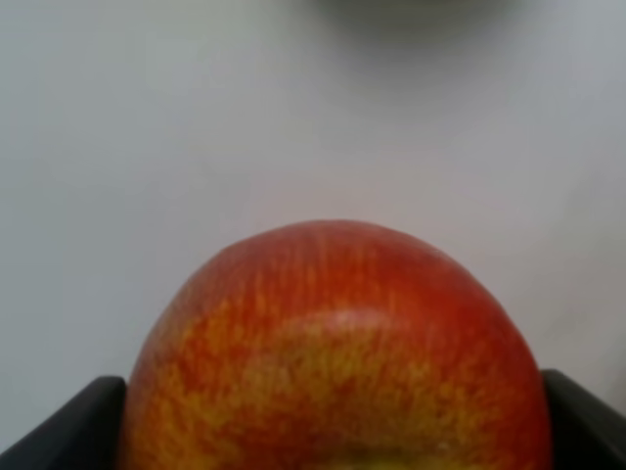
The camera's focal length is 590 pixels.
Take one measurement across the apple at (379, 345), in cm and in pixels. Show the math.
True size ≈ 6.3 cm
Endpoints: (145, 345), (524, 345)
Size in the image = 524 − 145 = 379 px
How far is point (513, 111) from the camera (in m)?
0.145
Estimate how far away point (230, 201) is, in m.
0.146
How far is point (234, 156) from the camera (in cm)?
14.3
